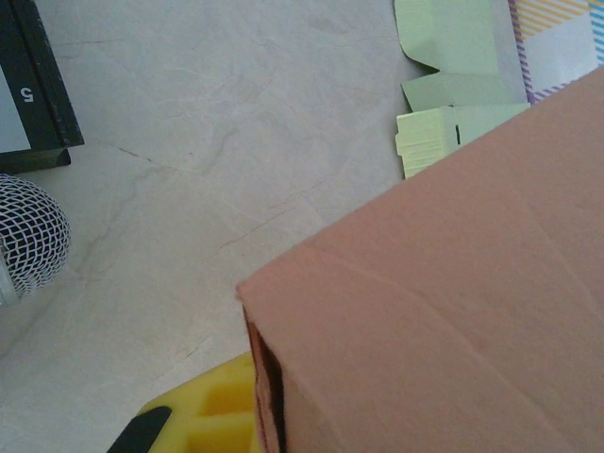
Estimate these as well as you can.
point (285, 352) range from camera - 4.8 centimeters.
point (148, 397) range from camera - 19.3 centimeters.
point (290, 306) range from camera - 5.1 centimeters.
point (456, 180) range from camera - 5.6 centimeters.
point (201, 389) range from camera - 6.9 centimeters.
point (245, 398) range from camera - 7.0 centimeters.
